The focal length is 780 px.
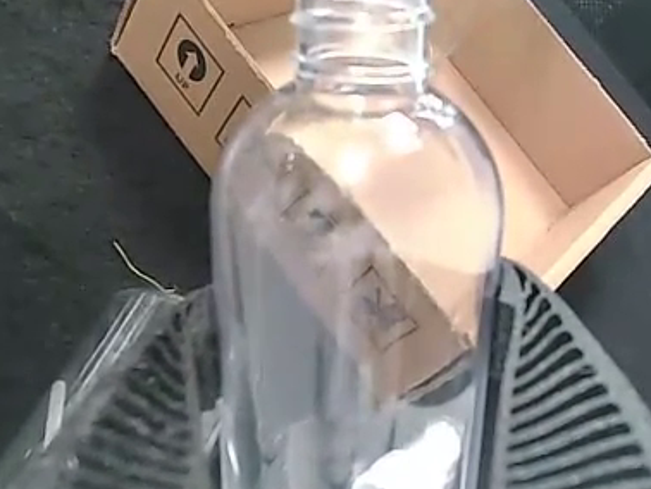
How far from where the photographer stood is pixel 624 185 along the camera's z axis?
0.29 metres

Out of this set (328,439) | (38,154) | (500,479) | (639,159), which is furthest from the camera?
(639,159)

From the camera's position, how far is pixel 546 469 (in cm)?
8.9

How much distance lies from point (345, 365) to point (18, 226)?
5.59 inches

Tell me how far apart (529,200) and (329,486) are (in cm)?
23.5

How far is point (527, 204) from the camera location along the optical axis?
32.5cm

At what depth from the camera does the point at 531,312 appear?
0.363 ft

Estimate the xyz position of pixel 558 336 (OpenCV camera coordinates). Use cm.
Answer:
(3.2, 1.3, 10.5)

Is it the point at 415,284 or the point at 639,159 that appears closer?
the point at 415,284

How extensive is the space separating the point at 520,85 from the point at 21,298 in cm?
21.4

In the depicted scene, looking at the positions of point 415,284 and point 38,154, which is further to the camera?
point 38,154

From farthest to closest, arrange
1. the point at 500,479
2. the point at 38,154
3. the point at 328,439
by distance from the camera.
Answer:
the point at 38,154 > the point at 328,439 > the point at 500,479

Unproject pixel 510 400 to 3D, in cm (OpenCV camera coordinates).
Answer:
(2.3, 2.0, 9.8)

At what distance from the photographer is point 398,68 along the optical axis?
4.10 inches

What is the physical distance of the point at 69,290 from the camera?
0.22 m

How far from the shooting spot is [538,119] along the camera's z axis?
0.33m

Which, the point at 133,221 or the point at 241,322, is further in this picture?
the point at 133,221

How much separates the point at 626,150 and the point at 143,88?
192 millimetres

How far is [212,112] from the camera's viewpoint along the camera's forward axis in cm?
23.5

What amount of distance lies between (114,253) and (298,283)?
13.3 centimetres

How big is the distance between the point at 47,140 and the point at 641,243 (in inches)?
9.99

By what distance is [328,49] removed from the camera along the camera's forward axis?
0.10 metres

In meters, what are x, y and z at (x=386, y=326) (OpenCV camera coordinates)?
(0.008, 0.011, 0.108)
